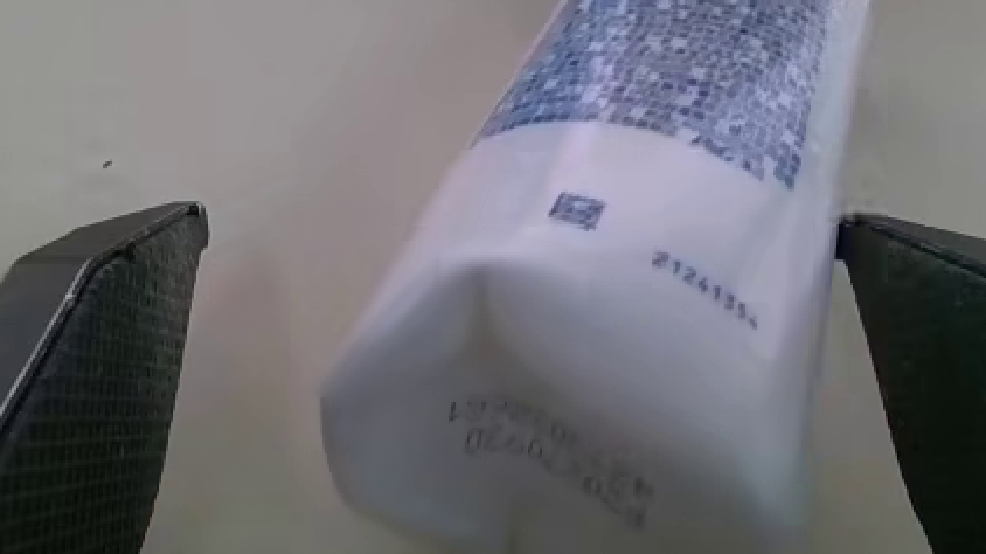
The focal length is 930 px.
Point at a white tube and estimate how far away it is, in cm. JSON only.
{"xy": [650, 237], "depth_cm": 8.0}
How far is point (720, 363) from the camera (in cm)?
7.3
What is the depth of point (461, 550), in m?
0.085
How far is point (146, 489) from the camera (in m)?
0.083
